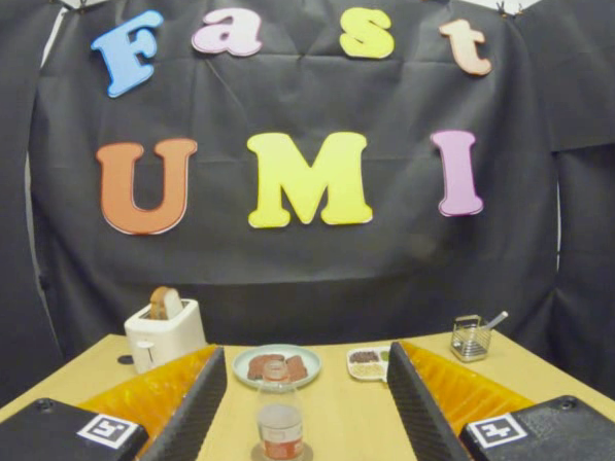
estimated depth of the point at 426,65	958 mm
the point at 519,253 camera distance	994 mm
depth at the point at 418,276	963 mm
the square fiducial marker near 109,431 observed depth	62 mm
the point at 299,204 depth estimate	928 mm
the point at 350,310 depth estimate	938 mm
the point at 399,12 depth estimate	960 mm
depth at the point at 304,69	934 mm
